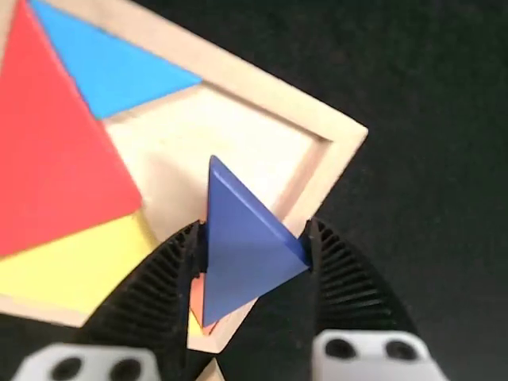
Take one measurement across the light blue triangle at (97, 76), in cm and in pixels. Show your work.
Real size ≈ 2.1 cm
Endpoints: (86, 101), (117, 37)
Size in pixels = √((117 - 86)² + (101 - 37)²) = 71 px
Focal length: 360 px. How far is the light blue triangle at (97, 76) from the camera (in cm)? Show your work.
Depth = focal length · real size / size in pixels = 360 · 2.1 / 71 = 10.6 cm
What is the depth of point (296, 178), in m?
0.145
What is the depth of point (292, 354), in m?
0.202
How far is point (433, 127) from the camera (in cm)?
15.7
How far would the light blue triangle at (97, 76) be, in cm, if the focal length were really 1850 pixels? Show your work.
Depth = focal length · real size / size in pixels = 1850 · 2.1 / 71 = 54.7 cm
